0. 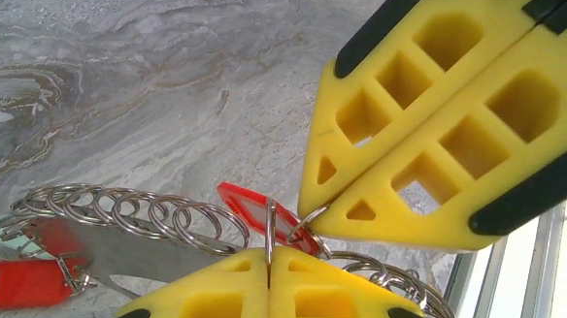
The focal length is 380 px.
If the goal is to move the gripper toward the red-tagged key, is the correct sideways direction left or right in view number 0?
left
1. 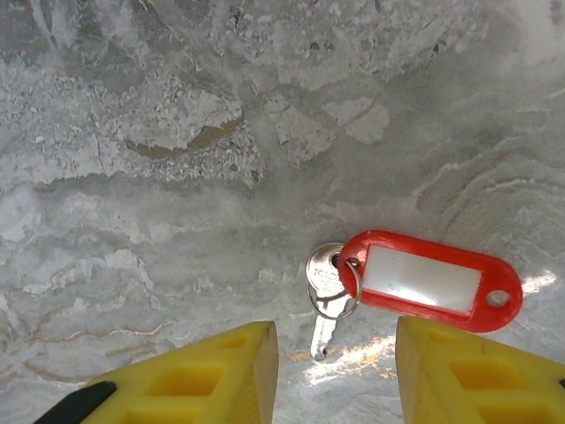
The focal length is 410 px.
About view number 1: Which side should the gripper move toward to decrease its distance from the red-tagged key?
right
